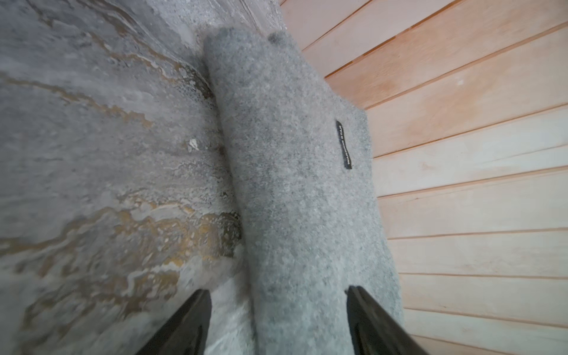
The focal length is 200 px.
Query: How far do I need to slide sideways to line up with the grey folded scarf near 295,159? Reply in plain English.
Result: For the grey folded scarf near 295,159: 0.011 m right.
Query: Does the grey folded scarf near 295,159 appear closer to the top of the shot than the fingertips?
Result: Yes.
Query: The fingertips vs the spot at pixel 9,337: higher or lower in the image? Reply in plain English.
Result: The fingertips are higher in the image.
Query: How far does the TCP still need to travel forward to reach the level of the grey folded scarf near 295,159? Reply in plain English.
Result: Roughly 0.059 m.
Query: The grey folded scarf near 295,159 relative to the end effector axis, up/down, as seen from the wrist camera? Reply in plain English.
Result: That's 0.041 m up, gripper frame.
